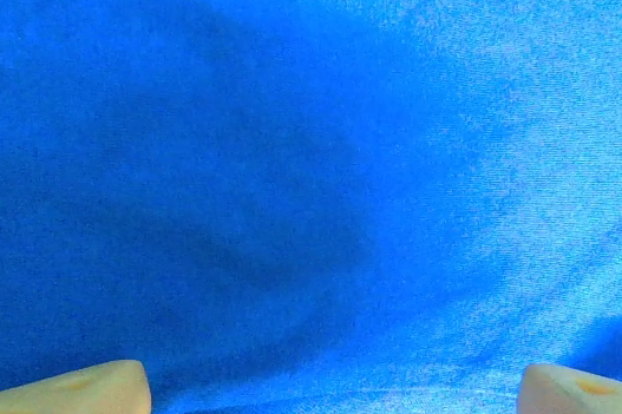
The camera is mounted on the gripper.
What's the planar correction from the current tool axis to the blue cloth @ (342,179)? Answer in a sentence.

To line the gripper up with the blue cloth, it should move 2 mm right and 29 mm up.

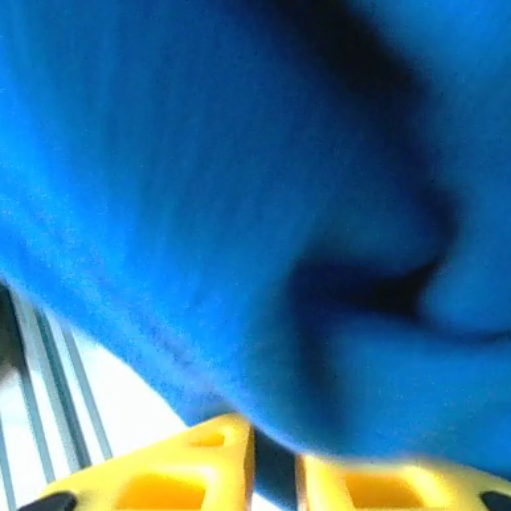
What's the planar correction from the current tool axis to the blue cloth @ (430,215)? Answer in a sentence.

To line the gripper up with the blue cloth, it should move 17 mm right and 50 mm up.

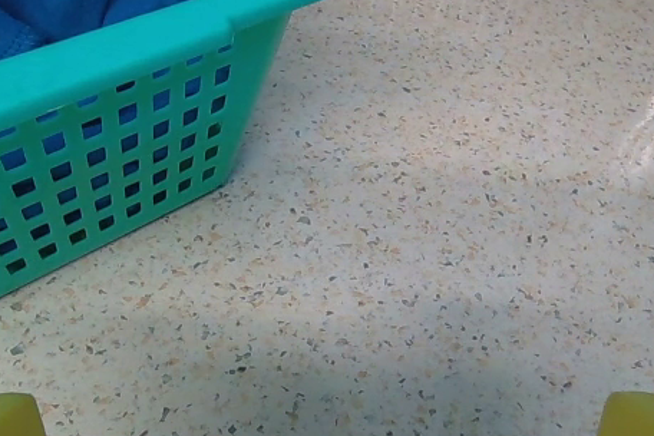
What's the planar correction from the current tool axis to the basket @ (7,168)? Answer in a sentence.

To line the gripper up with the basket, it should move 81 mm left and 18 mm up.

